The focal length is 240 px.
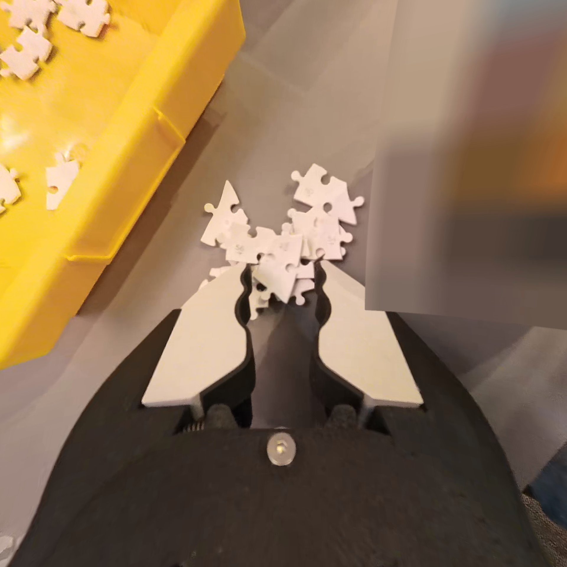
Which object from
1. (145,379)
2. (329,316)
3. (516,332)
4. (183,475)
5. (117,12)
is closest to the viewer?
(183,475)

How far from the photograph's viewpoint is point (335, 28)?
146 millimetres

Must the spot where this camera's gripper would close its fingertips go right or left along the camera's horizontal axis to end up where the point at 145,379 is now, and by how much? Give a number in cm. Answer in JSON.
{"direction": "left", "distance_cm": 3.9}

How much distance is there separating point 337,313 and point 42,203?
0.206 meters

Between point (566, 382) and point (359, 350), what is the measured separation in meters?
0.149

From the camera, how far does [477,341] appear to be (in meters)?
0.137

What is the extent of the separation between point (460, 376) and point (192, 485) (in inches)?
6.02

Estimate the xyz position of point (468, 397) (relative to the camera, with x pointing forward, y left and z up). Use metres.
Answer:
(0.062, -0.048, -0.030)

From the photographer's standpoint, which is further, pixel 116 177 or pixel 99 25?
pixel 99 25

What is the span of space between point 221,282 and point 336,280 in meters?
0.052

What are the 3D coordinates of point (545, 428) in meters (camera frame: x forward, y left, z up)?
(0.133, -0.147, -0.081)

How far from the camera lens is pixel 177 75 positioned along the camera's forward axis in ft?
0.340

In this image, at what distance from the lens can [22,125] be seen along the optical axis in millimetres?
161

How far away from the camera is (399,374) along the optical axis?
0.221ft

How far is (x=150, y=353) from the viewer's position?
0.074 meters

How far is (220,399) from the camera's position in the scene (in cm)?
6.7

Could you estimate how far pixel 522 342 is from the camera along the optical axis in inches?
5.31

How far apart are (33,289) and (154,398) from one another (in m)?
0.094

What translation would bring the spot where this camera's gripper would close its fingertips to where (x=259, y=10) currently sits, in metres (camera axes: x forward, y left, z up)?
(0.007, 0.016, 0.161)

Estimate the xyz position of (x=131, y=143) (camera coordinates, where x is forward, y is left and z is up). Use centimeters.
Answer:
(10.4, 6.6, 6.1)

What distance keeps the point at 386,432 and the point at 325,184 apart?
5.19 inches

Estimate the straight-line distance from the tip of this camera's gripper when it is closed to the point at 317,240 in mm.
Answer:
25

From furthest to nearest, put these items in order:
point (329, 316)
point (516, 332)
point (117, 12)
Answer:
1. point (117, 12)
2. point (516, 332)
3. point (329, 316)

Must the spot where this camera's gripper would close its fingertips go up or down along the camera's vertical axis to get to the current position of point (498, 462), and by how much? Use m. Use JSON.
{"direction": "down", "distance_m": 0.048}

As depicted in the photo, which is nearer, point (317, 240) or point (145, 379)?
point (145, 379)

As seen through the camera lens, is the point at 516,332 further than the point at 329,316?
Yes

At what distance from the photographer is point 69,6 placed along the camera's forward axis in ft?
0.510
